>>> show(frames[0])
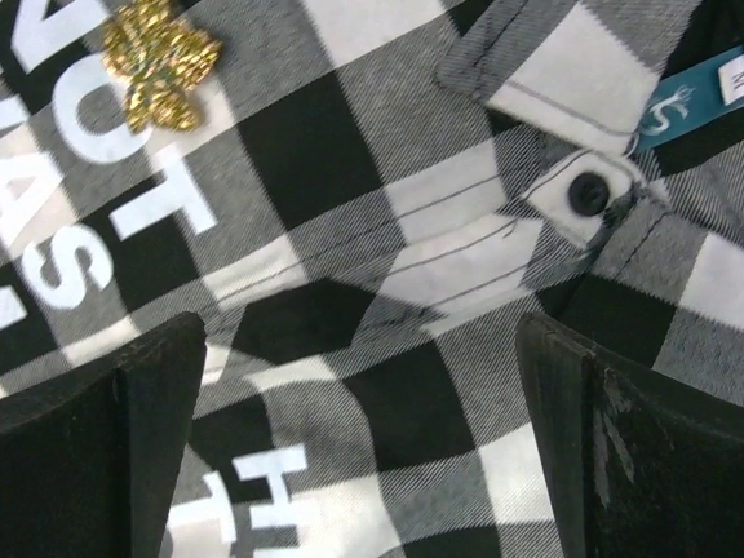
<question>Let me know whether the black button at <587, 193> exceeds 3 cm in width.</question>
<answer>Nope</answer>
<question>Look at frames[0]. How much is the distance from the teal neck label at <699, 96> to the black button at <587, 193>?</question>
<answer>Roughly 3.7 cm</answer>
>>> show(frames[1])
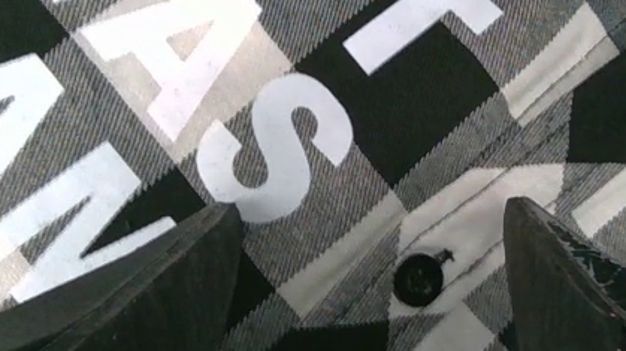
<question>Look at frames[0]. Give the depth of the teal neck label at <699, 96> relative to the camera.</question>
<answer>Roughly 14.8 cm</answer>
